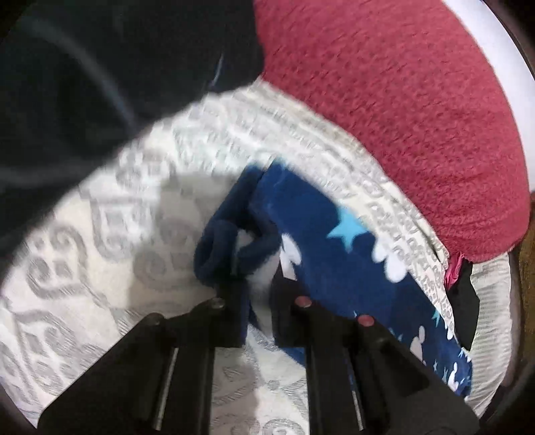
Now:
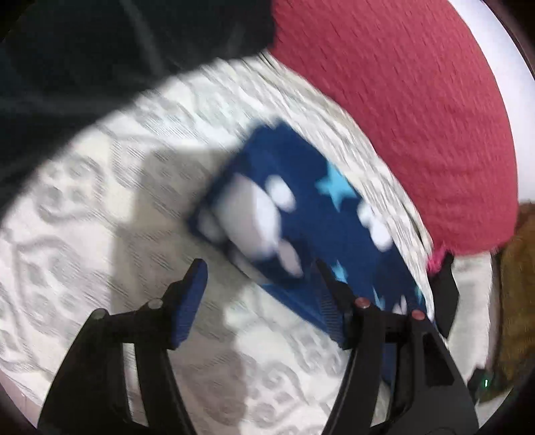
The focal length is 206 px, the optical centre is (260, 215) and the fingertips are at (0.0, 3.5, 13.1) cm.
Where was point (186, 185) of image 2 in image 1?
[172, 249]
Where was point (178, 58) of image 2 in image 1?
[152, 104]
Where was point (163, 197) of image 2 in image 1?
[148, 265]
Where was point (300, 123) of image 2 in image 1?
[299, 155]
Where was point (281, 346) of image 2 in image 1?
[282, 402]
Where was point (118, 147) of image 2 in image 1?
[98, 213]
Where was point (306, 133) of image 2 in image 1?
[306, 167]
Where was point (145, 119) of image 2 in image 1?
[124, 176]
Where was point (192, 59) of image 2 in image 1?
[173, 102]
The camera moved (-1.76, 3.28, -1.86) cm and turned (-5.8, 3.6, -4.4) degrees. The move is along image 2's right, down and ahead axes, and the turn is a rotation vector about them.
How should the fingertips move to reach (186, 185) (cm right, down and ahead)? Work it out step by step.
In image 1: (172, 249)
Lens distortion: too large to triangulate
Estimated depth ≈ 16.5 cm
Right of the camera ≈ -6.3 cm
Down from the camera ≈ -2.5 cm
From the fingertips = (right, down, depth) − fingertips = (-6.3, -2.5, 16.5) − (0.0, 3.5, 13.1) = (-6.3, -6.0, 3.4) cm
If I closed now, would that point be between the fingertips? no
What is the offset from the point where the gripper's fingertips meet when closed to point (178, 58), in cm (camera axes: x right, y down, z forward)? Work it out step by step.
In image 1: (152, 104)
Lens distortion: significant, but it mostly cancels in the depth
With the camera's turn undone = (152, 104) rotated by (5.8, -3.6, 4.4) degrees = (138, 61)
Disparity in x = 138 − 178 = -40 px
Pixels from centre = 138 − 260 = -122 px
Depth = (focal length × move right − pixels from centre × move ahead) ÷ disparity = (206 × (-1.76) − (-122) × (-1.86)) ÷ (-40) = (-362.56 − 226.92) ÷ (-40) = -589.48 ÷ (-40) = 14.7 cm
Right of the camera ≈ -8.1 cm
Down from the camera ≈ -15.6 cm
From the fingertips = (right, down, depth) − fingertips = (-8.1, -15.6, 14.7) − (0.0, 3.5, 13.1) = (-8.1, -19.1, 1.6) cm
If I closed now, would that point be between the fingertips? no
